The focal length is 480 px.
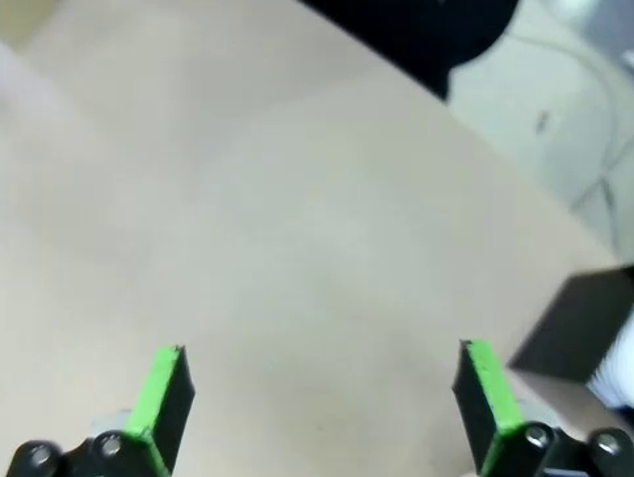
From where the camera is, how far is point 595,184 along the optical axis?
1.409 meters

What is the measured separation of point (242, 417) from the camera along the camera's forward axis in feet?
1.311

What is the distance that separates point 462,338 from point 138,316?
0.967 ft

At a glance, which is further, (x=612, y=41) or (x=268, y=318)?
(x=612, y=41)

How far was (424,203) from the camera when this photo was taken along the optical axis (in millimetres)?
432

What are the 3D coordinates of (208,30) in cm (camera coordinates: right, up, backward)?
(-10.9, 21.0, -44.4)

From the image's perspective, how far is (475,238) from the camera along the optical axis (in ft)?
1.410

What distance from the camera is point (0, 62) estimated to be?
0.432 metres

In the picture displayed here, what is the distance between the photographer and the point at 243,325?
0.411 meters

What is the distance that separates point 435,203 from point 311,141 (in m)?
0.127

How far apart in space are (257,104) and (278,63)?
0.048m

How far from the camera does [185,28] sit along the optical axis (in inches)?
17.48

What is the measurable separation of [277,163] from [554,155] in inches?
50.78

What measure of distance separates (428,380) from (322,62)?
31.6 centimetres

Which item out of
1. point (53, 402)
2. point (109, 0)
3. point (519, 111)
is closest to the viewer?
point (53, 402)

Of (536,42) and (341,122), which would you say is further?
(536,42)

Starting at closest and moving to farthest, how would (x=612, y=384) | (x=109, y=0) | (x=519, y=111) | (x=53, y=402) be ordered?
(x=612, y=384), (x=53, y=402), (x=109, y=0), (x=519, y=111)

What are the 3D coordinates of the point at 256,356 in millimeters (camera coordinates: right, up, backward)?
(-52, -103, -407)

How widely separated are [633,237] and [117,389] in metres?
1.618

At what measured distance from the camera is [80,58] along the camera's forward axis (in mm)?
436

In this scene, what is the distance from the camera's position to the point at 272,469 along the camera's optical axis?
0.394 meters

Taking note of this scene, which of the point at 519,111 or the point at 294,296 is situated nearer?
the point at 294,296

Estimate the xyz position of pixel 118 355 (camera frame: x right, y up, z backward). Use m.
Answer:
(-0.180, -0.107, -0.401)
